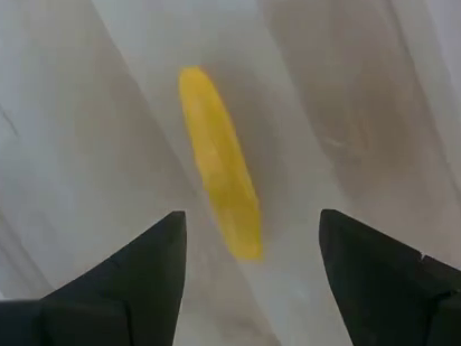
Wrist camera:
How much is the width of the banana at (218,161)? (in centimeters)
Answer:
roughly 1.5 centimeters
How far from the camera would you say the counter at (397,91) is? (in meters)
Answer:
It's roughly 0.114 meters from the lens.
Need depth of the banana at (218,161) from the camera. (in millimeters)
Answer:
Approximately 112 millimeters.
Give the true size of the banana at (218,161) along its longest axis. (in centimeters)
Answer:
About 6.7 centimeters, I think.
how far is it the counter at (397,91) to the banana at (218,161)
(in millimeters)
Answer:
61 millimeters
